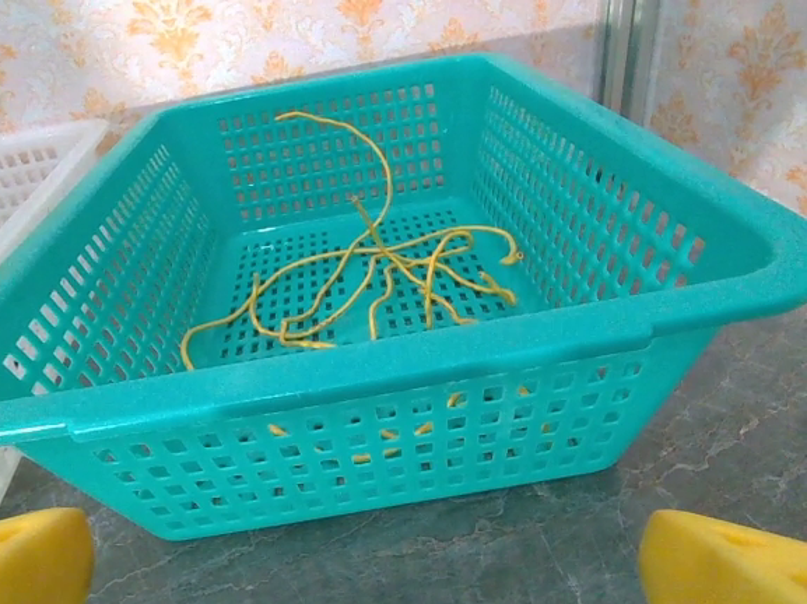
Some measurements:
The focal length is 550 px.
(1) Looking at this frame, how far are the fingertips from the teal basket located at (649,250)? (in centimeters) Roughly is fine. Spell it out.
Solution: seventeen centimetres
